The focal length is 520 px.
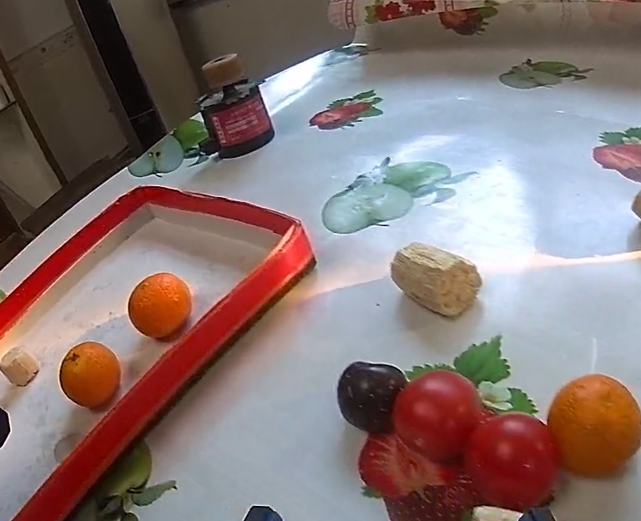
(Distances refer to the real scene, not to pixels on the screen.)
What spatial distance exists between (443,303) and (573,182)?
143 mm

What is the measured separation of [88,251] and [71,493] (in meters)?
0.234

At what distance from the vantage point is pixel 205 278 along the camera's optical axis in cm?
31.7

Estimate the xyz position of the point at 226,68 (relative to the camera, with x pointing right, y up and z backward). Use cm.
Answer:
(-8.6, 17.2, -43.1)

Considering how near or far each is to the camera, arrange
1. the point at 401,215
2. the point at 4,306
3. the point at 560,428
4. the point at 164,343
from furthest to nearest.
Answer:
the point at 4,306, the point at 401,215, the point at 164,343, the point at 560,428

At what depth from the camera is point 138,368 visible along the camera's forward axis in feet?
0.885

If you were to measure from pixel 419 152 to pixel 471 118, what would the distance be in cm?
6.9

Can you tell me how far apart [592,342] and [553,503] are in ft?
0.256

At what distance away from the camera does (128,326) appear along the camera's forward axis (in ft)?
1.001

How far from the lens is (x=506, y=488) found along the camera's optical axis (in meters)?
0.143

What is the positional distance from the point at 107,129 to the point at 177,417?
7.189ft

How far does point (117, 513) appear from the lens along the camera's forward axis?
0.200m

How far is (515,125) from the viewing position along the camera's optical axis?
37.7cm

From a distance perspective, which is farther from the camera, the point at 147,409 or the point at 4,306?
the point at 4,306

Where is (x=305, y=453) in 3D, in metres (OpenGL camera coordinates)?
(-0.007, -0.077, -0.197)

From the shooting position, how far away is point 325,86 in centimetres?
57.1

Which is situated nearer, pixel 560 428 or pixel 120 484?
pixel 560 428

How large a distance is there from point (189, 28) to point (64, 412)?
7.081ft

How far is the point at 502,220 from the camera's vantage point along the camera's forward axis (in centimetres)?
28.1

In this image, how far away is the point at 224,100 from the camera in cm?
45.3

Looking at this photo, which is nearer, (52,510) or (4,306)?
(52,510)

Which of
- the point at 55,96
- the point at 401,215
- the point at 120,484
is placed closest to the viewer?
the point at 120,484

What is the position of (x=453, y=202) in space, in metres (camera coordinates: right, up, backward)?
(0.080, 0.037, -0.307)
